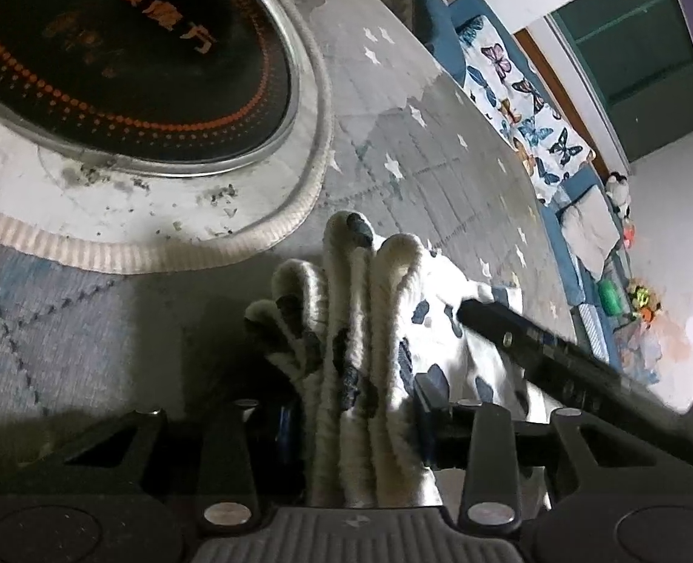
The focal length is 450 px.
[request] The spot at (435, 141) further away than the spot at (612, 211)?
1) No
2) Yes
[reply] 1) No
[request] What's the depth to the spot at (124, 153)?
1) 33 cm
2) 16 cm
[reply] 2) 16 cm
[request] Okay, the spot at (104, 322) versus the spot at (258, 234): which one's closer to the camera?
1) the spot at (258, 234)
2) the spot at (104, 322)
[reply] 2) the spot at (104, 322)
[request] distance from camera to the spot at (291, 248)?
1) 21 cm
2) 31 cm
[reply] 1) 21 cm
[request] How much distance separates the camera from the spot at (564, 234)?
1) 52 cm
2) 260 cm
3) 152 cm
4) 89 cm
[reply] 2) 260 cm
